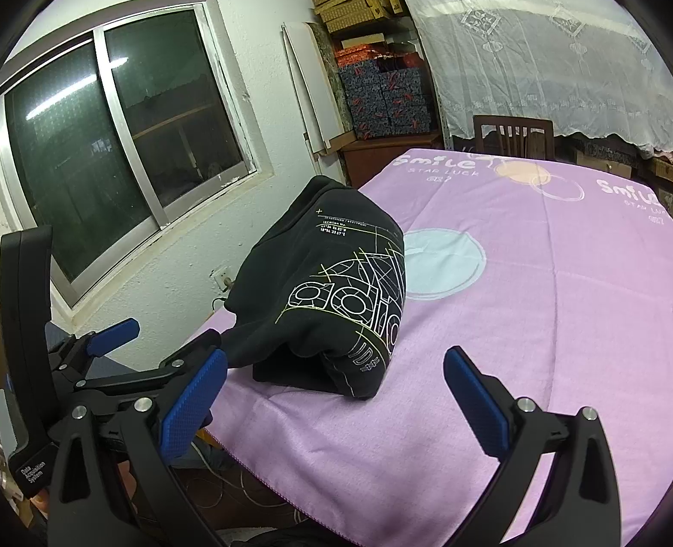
what's the real distance the spot at (398, 64) to the spot at (181, 314)
Measure in mm. No need to be exact. Reply in plain English.
Straight line: 1770 millimetres.
what's the real distance the spot at (411, 80) to the spot at (328, 501)
Measure in mm. No need to be exact. Reply in plain English.
Straight line: 1631 millimetres.
what's the real distance the spot at (451, 434) to the spot at (140, 164)
Measure in mm. No need to be exact. Reply in plain English.
Straight line: 1254 millimetres.
Which of the spot at (269, 101) and the spot at (140, 164) is at the greater distance from the camera? Reply in plain English.
The spot at (269, 101), I'd say.
Depth estimate for the spot at (411, 80), please. Measure in mm. No need to be exact. Reply in plain English.
The spot at (411, 80) sits about 1128 millimetres away.
i need the depth for the spot at (451, 434)
Measure in mm. No need to be exact. Reply in plain English.
That's 184 millimetres.
Compute the depth of the spot at (398, 64) in camera coordinates. Measure in mm. No need to be exact. Reply in plain English.
1172 millimetres.
is the spot at (181, 314) further away than 440 millimetres from cam
yes
